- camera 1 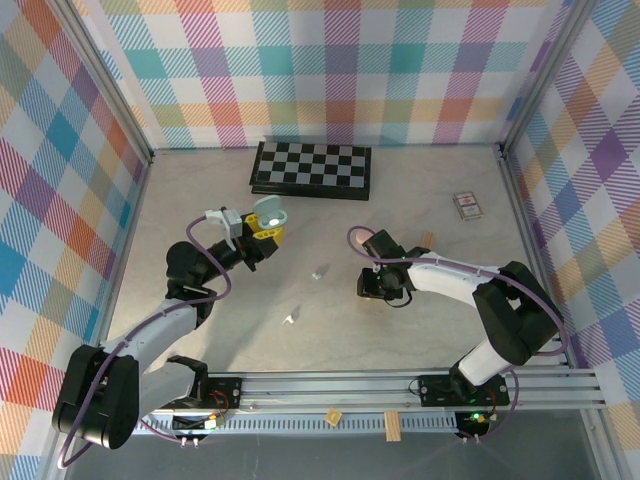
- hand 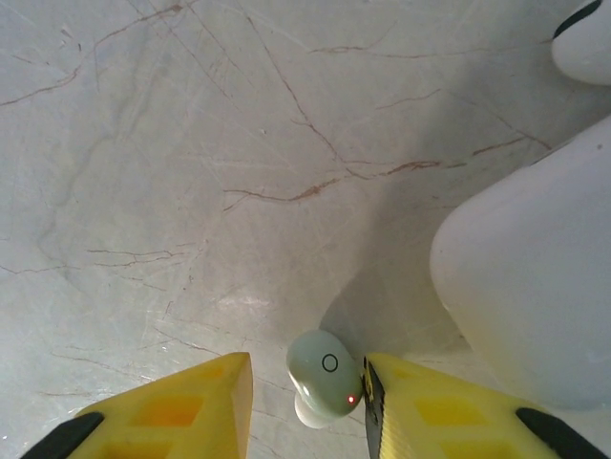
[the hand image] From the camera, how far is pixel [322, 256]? I'd estimate 9.4 cm.
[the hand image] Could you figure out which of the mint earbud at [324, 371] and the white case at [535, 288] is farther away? The mint earbud is more distant.
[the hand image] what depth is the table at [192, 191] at Close to 10.0 cm.
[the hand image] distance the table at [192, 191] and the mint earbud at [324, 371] Close to 5.7 cm.
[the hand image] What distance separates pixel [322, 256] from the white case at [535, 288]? It's about 4.6 cm.
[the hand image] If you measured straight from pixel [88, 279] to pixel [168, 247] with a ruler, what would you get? Roughly 3.5 cm.
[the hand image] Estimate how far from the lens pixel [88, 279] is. It's about 12.0 cm away.
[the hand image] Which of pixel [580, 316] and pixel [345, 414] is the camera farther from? Pixel [345, 414] is the farther one.
